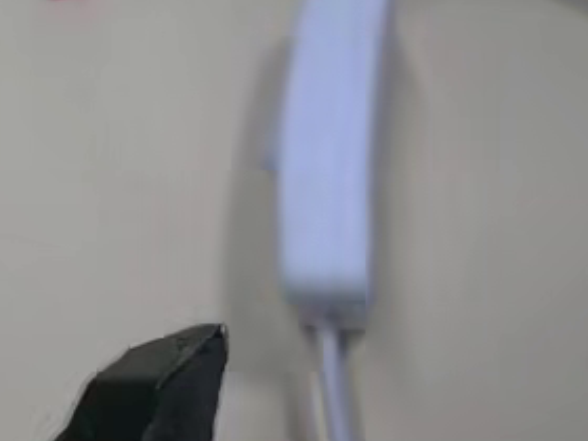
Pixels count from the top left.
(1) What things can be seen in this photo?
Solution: A long pale object with a thin rod or cable, a black gripper finger, and a plain greyish surface
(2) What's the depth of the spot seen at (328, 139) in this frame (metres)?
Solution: ~0.135 m
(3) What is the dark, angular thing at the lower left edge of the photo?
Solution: Probably the gripper's finger
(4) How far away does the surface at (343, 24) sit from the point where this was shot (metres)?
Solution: ~0.145 m
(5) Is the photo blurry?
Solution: Yes, it is
